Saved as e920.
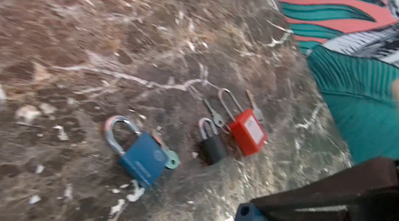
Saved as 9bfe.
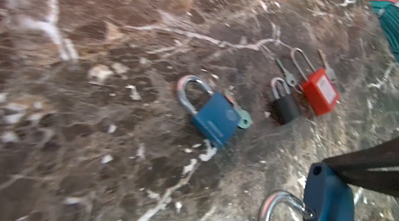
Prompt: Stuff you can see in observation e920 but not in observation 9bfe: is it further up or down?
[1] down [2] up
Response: [2]

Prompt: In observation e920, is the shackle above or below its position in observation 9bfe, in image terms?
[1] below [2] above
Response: [1]

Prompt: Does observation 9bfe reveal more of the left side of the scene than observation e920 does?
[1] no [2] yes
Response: [2]

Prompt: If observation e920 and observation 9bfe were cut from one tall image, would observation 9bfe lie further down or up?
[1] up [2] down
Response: [2]

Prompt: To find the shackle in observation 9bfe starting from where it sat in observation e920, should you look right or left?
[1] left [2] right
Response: [2]

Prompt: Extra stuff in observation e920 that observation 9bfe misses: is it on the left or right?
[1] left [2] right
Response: [2]

